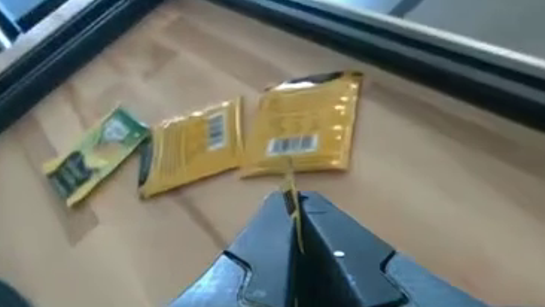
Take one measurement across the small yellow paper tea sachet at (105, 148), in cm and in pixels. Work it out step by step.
Real span: about 7.7 cm
Edge pixels: (54, 188), (139, 122)
Span in pixels = sqrt((139 - 54)^2 + (188 - 122)^2) = 108 px
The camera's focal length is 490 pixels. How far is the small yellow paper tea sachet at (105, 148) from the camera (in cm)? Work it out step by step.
Depth = focal length * real span / span in pixels = 490 * 7.7 / 108 = 34.9 cm
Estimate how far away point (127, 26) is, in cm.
48.0
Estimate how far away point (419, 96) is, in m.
0.263
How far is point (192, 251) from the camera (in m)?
0.259
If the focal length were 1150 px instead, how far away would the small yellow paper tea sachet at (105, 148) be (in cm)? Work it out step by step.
Depth = focal length * real span / span in pixels = 1150 * 7.7 / 108 = 82.0 cm
